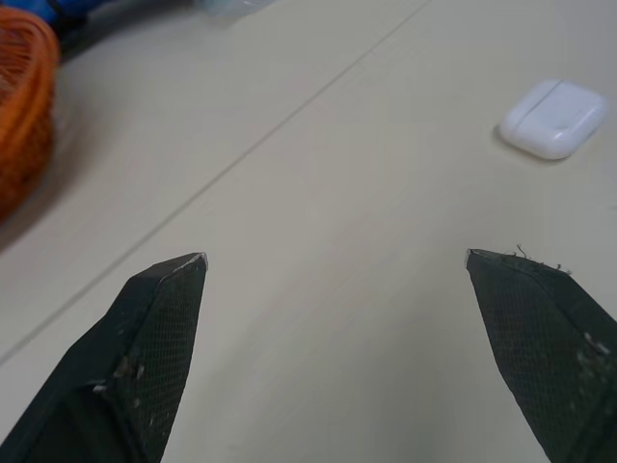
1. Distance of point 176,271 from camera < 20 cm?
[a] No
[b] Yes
[b] Yes
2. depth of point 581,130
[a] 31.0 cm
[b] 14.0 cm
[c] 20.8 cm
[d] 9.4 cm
[c] 20.8 cm
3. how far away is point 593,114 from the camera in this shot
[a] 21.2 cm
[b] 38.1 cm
[a] 21.2 cm
